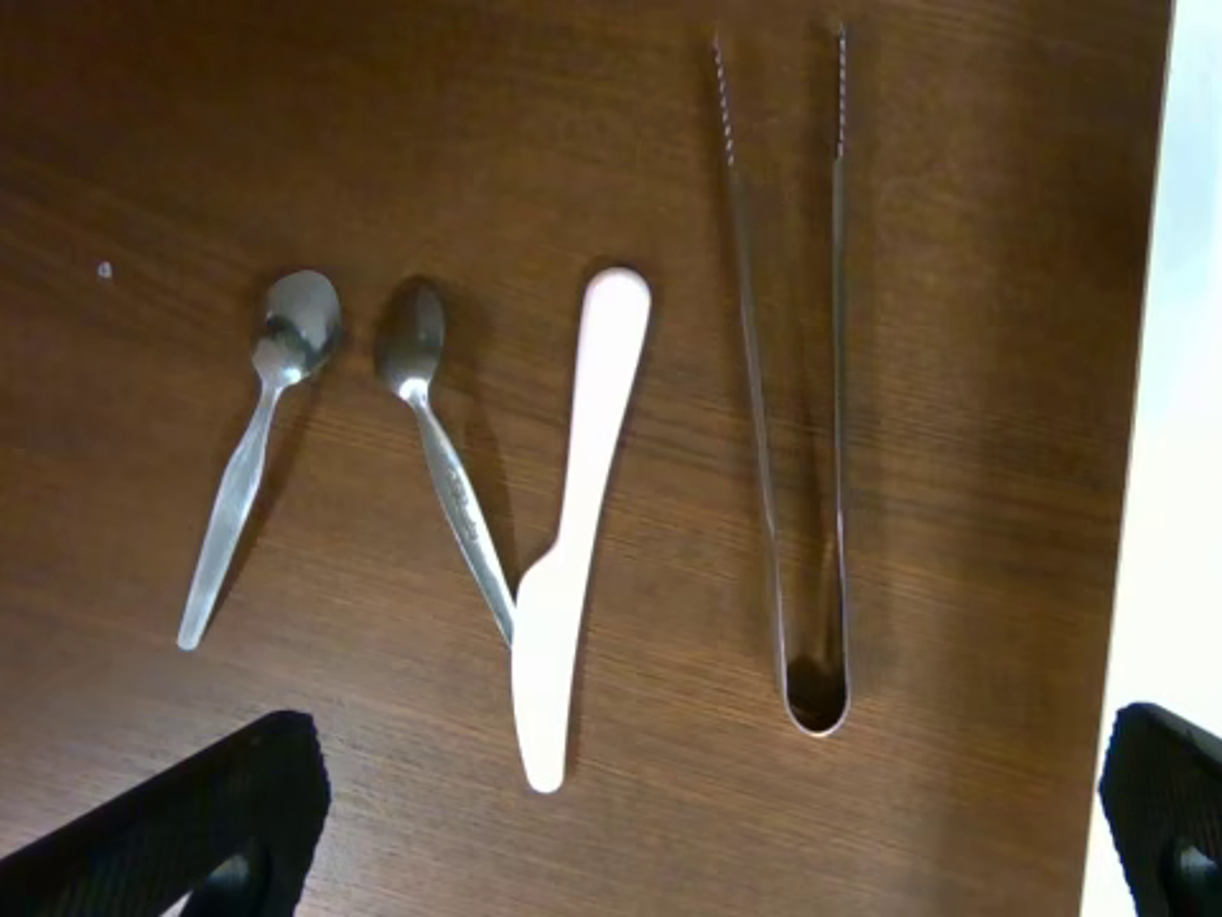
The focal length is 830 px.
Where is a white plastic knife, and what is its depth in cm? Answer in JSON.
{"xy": [551, 594], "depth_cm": 27.7}
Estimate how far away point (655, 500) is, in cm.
27.7
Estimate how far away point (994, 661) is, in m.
0.268
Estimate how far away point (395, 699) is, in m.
0.281
